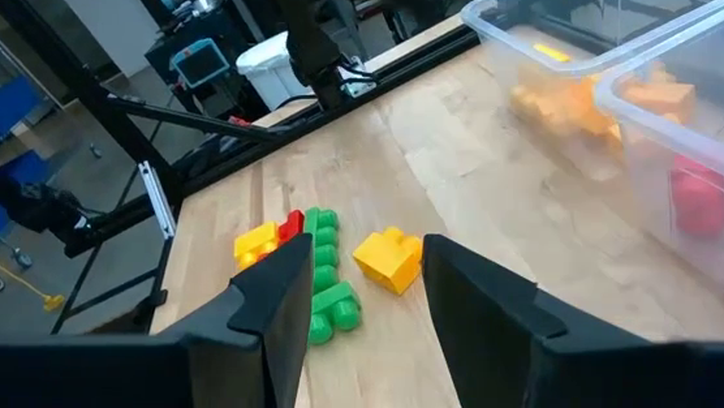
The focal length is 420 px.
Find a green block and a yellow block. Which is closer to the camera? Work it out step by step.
Green block: at (335, 304), depth ≈ 43.2 cm
Yellow block: at (257, 243), depth ≈ 55.6 cm
Depths: 43.2 < 55.6
Answer: green block
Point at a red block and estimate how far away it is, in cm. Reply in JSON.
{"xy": [294, 218], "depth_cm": 56.5}
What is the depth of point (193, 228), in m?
0.748
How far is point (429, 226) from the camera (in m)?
0.495
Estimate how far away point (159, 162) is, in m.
0.824
